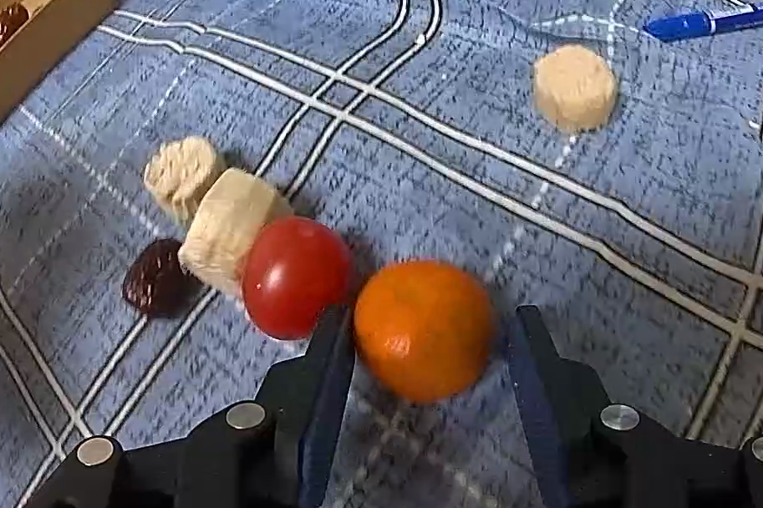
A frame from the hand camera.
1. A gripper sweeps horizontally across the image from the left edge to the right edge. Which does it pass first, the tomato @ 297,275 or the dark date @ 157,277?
the dark date
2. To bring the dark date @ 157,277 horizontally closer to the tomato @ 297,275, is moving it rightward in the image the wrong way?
no
